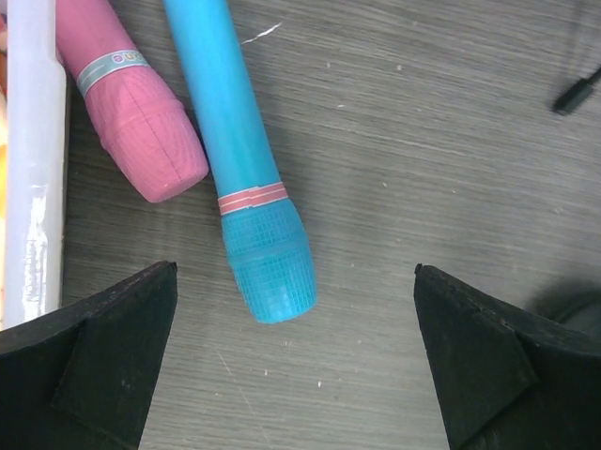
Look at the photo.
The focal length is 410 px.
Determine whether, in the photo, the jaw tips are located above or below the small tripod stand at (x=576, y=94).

below

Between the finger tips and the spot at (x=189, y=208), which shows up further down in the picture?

the finger tips

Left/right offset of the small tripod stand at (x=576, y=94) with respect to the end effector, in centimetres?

16.6 cm to the right

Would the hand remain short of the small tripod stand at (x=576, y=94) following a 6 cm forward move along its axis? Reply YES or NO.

YES

